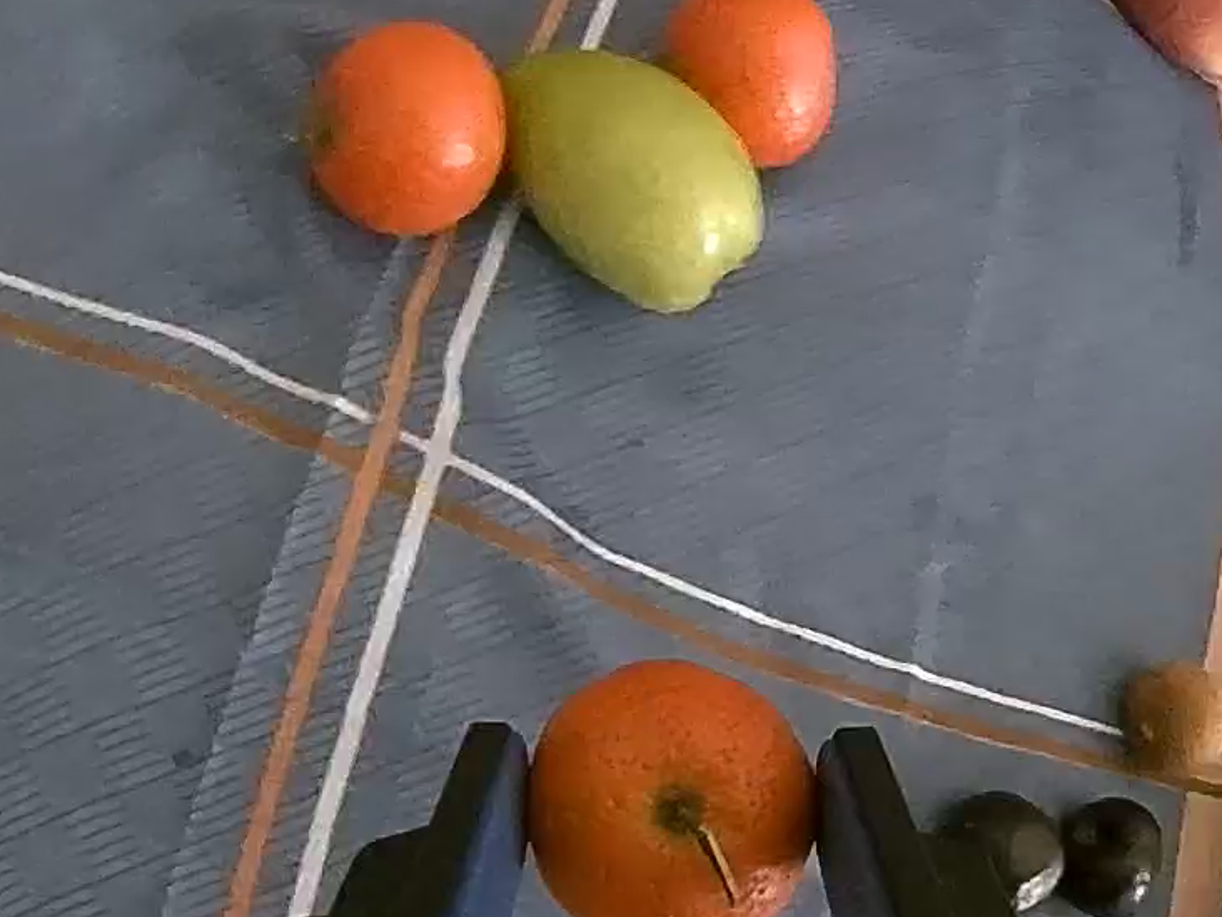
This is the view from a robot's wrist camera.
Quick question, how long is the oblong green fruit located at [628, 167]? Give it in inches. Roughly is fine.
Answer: 2 inches
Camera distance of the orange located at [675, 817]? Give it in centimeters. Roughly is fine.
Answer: 11 centimeters
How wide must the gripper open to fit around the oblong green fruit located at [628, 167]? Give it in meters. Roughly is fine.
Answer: 0.04 meters
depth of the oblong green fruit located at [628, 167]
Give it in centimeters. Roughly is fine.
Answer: 17 centimeters
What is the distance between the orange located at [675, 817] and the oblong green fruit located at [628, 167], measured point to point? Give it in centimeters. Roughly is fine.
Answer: 10 centimeters
